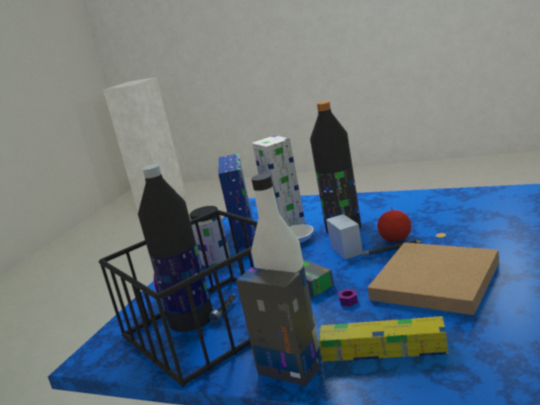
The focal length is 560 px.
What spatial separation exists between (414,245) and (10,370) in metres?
1.86

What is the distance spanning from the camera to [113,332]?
109.4 cm

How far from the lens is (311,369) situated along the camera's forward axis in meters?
0.84

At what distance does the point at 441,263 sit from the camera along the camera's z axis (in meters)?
1.04

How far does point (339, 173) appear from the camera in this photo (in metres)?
1.27

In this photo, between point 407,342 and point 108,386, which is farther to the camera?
point 108,386

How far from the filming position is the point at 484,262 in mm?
1013

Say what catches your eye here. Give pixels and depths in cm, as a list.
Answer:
- bolt (218, 313): 104.3 cm
- box (278, 324): 81.1 cm
- pencil (387, 248): 119.1 cm

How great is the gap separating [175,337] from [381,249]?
46.7cm

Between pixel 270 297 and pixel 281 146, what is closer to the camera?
pixel 270 297

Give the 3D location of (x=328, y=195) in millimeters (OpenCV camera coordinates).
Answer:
(135, -16, 1291)

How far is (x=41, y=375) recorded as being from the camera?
219.9 cm

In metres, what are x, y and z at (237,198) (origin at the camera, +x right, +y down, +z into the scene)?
(-0.077, -0.009, 1.313)

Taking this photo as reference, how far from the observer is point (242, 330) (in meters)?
1.01

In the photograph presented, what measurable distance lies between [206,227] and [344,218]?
0.31 meters

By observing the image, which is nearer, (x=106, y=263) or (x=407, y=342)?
(x=407, y=342)

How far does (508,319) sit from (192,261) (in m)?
0.54

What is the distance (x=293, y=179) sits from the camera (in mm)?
1383
